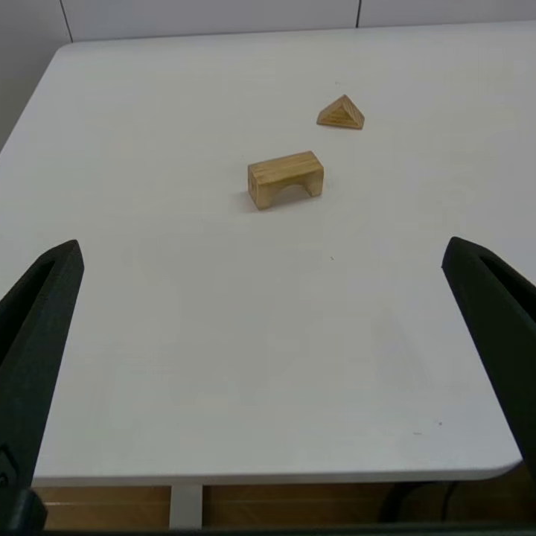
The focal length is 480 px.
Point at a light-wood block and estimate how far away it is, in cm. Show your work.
Location: (282, 172)
Edge pixels: (248, 189), (323, 170)
Apparent size = √((323 - 248)² + (189 - 170)²) = 77 px
Real size ≈ 6.6 cm
Depth = focal length × real size / apparent size = 480 × 6.6 / 77 = 41.1 cm
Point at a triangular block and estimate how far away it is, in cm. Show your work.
Location: (342, 116)
Edge pixels: (324, 108), (361, 113)
Apparent size = √((361 - 324)² + (113 - 108)²) = 37 px
Real size ≈ 3.8 cm
Depth = focal length × real size / apparent size = 480 × 3.8 / 37 = 49.3 cm
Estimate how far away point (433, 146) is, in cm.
47.4
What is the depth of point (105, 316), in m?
0.353
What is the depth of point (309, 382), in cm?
31.1
